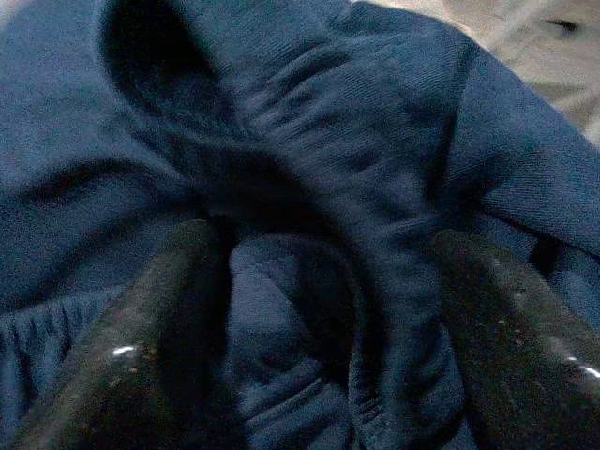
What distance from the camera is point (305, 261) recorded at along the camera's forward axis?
0.278 ft

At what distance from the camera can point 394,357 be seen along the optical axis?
75mm

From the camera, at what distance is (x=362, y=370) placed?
0.259ft

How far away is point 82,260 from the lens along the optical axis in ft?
0.325

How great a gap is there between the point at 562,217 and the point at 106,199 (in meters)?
0.119

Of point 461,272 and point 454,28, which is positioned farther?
point 454,28

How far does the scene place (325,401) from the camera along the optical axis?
0.295 ft

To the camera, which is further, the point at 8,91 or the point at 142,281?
the point at 8,91

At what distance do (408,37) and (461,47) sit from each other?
1.6 cm

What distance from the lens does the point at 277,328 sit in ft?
0.274

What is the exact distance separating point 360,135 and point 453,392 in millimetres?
54

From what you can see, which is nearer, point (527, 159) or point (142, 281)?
point (142, 281)

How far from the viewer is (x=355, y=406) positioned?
3.12 inches

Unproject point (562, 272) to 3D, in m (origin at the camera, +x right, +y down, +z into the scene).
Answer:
(0.068, 0.012, 0.100)

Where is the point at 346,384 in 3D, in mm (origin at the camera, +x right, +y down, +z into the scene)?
(10, 36, 86)

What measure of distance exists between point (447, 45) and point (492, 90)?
1.7 centimetres

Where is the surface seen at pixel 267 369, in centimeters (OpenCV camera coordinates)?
(-0.8, 3.3, 8.6)

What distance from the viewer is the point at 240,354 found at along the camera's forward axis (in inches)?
3.17

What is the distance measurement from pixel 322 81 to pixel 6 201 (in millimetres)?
76

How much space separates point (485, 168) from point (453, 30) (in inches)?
1.55

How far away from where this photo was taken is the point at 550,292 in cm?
6.4
